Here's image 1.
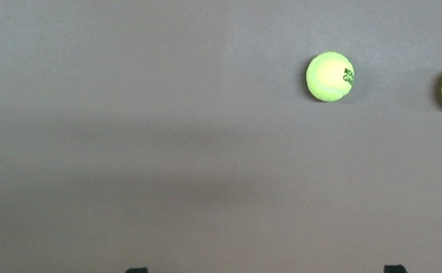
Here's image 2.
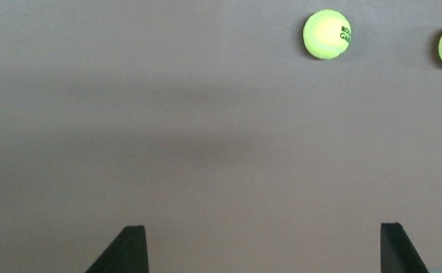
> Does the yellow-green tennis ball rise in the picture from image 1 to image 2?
yes
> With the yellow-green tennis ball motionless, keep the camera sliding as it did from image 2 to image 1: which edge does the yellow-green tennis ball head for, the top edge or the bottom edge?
the bottom edge
